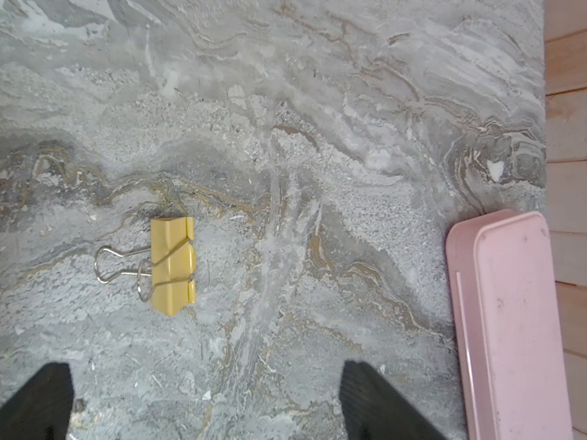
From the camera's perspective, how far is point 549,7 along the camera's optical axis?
1.424ft

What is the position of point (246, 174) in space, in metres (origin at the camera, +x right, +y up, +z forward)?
(-0.033, 0.029, 0.241)

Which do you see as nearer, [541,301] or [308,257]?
[308,257]

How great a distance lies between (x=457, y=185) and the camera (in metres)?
0.347

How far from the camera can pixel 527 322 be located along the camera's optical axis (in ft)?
1.147

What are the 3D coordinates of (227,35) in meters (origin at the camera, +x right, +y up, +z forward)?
(-0.045, 0.117, 0.226)

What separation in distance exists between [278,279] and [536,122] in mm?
304

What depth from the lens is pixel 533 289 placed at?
35.1 centimetres

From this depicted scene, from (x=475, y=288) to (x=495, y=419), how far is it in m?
0.098

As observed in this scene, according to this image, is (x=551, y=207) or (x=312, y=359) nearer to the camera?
(x=312, y=359)

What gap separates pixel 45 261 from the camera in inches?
7.03

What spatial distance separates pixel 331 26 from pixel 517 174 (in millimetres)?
230

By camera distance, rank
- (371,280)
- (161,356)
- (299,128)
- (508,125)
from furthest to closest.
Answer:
1. (508,125)
2. (371,280)
3. (299,128)
4. (161,356)

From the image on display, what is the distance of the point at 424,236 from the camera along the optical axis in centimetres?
33.0

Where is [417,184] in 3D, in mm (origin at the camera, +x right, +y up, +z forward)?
(97, 29, 323)

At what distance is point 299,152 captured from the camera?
0.858ft

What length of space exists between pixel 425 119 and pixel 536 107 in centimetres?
14.2

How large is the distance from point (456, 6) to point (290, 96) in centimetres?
18.8

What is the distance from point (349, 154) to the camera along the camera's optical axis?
284 millimetres

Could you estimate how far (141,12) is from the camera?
0.194 m

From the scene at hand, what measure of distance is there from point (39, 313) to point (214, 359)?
11.2 cm

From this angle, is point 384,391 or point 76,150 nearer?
point 384,391

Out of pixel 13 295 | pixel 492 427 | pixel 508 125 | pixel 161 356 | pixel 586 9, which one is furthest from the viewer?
pixel 586 9
